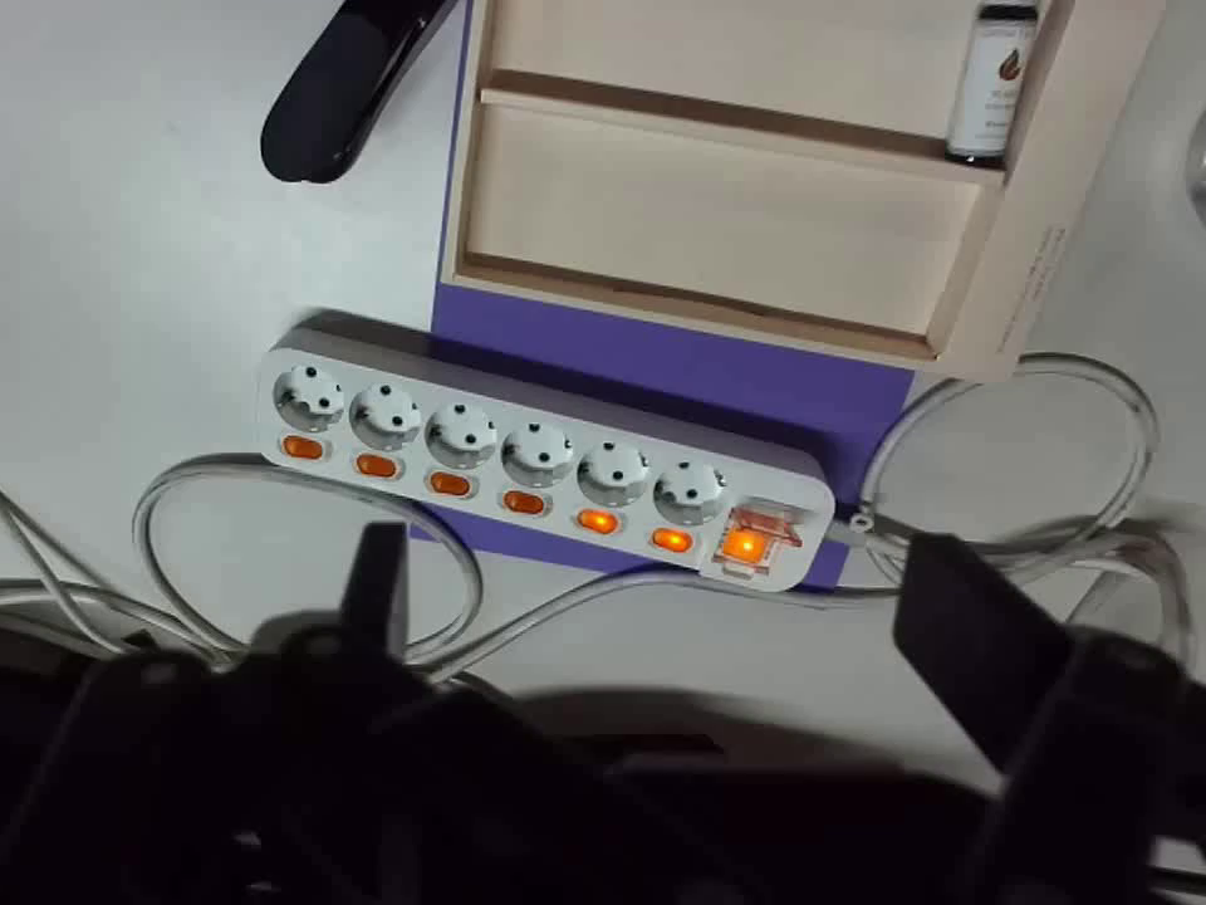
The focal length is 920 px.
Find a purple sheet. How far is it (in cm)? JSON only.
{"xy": [632, 356], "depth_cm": 50.2}
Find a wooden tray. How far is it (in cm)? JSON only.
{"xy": [707, 221], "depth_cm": 45.9}
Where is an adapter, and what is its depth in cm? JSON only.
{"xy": [547, 455], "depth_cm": 51.0}
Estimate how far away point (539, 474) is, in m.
0.508
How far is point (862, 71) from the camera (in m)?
0.416
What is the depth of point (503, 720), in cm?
9.4
